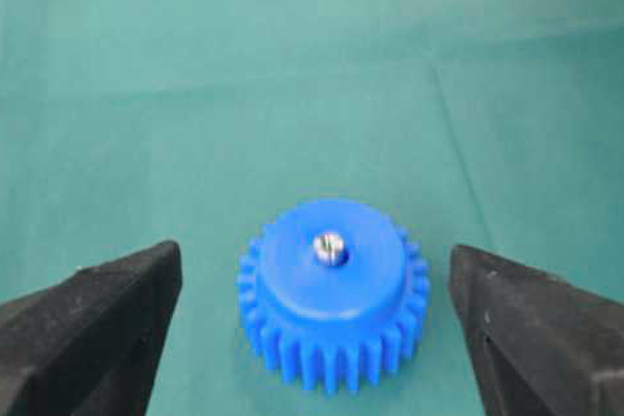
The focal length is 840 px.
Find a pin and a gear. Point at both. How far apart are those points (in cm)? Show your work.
Pin: pixel (332, 249), depth ≈ 33.1 cm
Gear: pixel (332, 293), depth ≈ 32.5 cm
Difference in the image plane ≈ 1.7 cm
Depth difference = 33.1 - 32.5 = 0.6 cm
Distance = √(difference in the image plane² + depth difference²) = √(1.7² + 0.6²) = 1.8 cm
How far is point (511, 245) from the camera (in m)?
0.390
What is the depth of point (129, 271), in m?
0.133
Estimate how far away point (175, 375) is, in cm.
35.4
